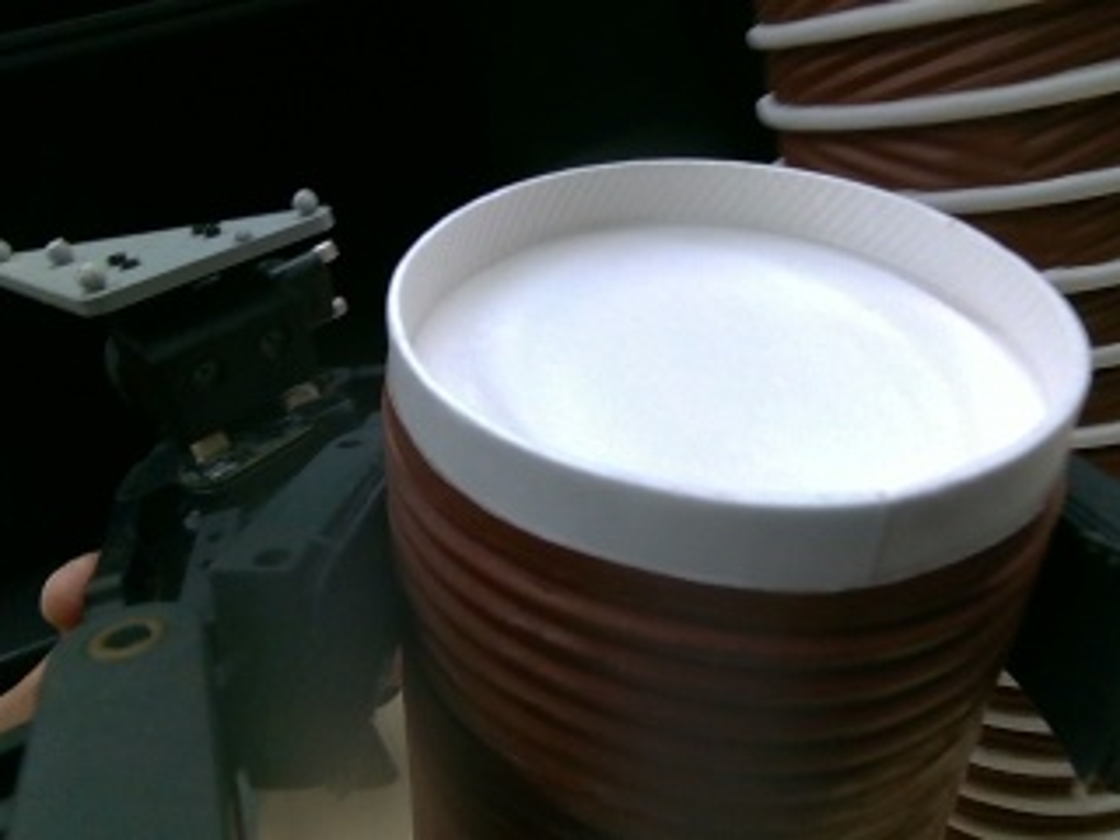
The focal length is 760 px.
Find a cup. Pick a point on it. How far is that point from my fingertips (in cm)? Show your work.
Where the fingertips would meet: at (675, 463), depth ≈ 11.2 cm
Cup: at (736, 383), depth ≈ 7.4 cm
Ahead = object depth − fingertip depth = 7.4 − 11.2 = -3.8 cm
Right of the fingertips ≈ 0.3 cm
Down from the fingertips ≈ -1.0 cm
Straight-line distance = √(ahead² + right² + down²) = √((-3.8)² + 0.3² + (-1.0)²) = 3.9 cm
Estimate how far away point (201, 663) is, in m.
0.060
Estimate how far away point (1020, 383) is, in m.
0.075
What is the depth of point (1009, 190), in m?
0.116
